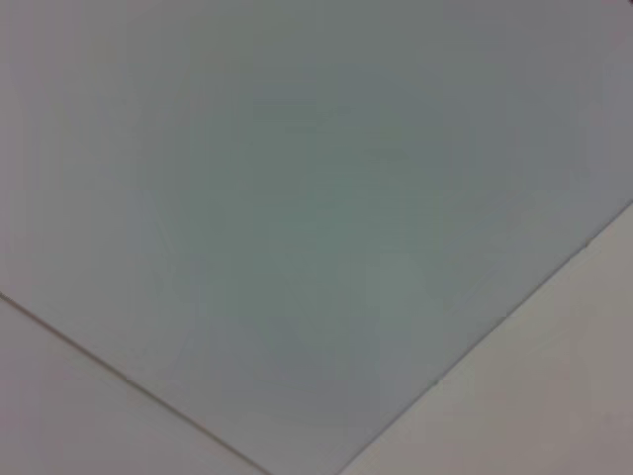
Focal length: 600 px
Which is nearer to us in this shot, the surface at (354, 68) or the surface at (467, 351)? The surface at (354, 68)
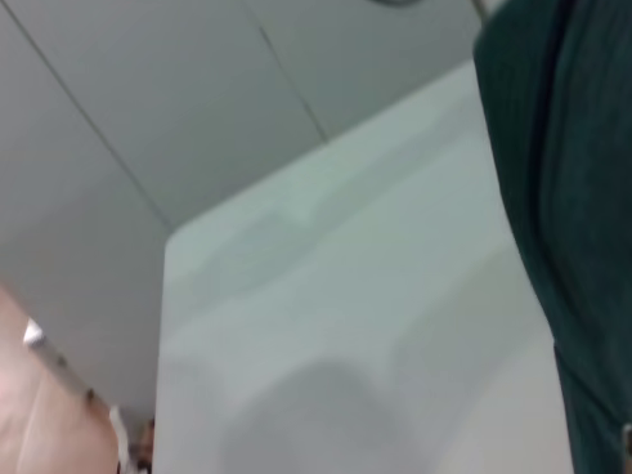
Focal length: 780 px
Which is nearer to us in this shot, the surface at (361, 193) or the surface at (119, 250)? The surface at (361, 193)
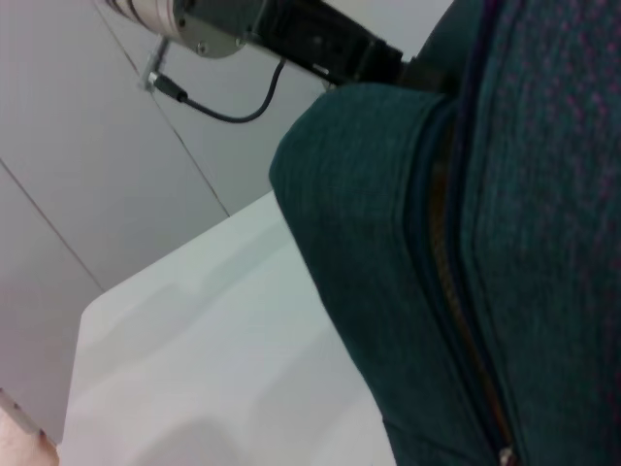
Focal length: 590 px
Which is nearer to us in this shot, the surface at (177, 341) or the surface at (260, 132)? The surface at (177, 341)
